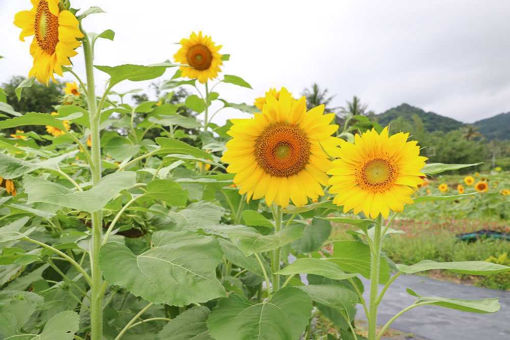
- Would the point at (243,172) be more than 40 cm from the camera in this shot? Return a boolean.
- True
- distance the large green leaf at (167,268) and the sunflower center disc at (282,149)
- My estimate is 25.9 cm.
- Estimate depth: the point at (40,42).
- That's 72.3 cm.
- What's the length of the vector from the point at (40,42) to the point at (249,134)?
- I'd say 37.5 cm.
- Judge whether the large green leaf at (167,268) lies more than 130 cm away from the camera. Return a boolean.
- False
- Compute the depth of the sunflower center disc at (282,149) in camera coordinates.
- It's 71.9 cm away.
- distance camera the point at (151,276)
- Looks like 64.2 cm.
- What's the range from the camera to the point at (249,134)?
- Estimated at 70.6 cm.
